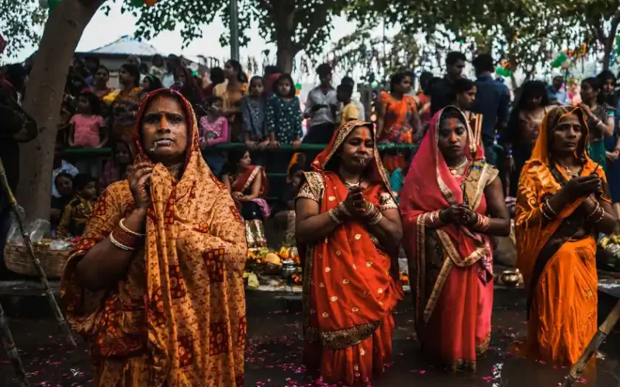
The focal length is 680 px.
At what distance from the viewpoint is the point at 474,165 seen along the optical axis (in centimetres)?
531

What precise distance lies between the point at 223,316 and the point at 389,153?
696 cm

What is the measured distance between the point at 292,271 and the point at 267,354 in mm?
1999

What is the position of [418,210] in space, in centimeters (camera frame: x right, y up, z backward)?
(84, -13, -532)

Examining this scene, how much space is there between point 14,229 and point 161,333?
5.12 meters

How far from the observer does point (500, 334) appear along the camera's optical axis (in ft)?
20.8

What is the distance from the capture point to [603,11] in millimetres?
6841

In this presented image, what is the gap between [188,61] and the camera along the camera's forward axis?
15.0 metres

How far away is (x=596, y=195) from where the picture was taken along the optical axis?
5339 mm

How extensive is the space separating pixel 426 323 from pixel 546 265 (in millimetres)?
1074

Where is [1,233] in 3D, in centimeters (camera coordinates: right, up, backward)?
(-338, -43, -747)

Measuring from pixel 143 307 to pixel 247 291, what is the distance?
421cm

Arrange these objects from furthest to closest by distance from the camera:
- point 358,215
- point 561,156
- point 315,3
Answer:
point 315,3
point 561,156
point 358,215

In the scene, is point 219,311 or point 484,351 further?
point 484,351

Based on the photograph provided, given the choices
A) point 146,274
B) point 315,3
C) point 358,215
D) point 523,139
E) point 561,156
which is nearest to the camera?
point 146,274

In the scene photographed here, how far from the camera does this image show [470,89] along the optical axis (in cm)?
815

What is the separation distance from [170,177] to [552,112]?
3.55 meters

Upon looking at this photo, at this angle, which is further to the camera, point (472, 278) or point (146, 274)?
point (472, 278)

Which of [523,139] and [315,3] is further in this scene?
[315,3]

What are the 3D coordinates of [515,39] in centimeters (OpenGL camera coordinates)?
(506, 380, -1682)

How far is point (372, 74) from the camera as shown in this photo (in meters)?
18.9

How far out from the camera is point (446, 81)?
8.83m

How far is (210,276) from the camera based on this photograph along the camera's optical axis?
120 inches
